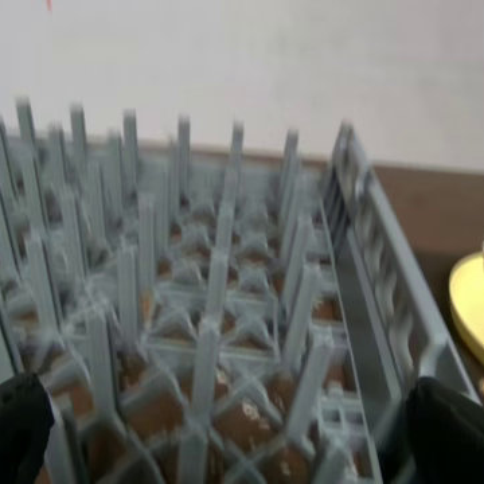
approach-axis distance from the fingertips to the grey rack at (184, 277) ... 235 mm
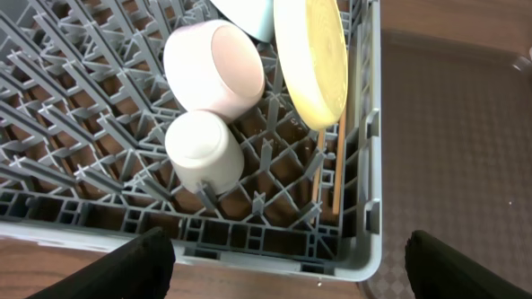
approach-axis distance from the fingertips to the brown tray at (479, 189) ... 252 mm
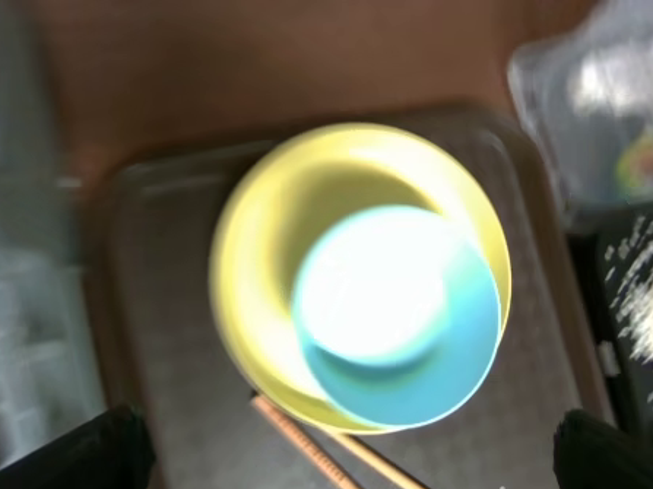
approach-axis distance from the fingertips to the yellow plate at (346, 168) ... 229 mm
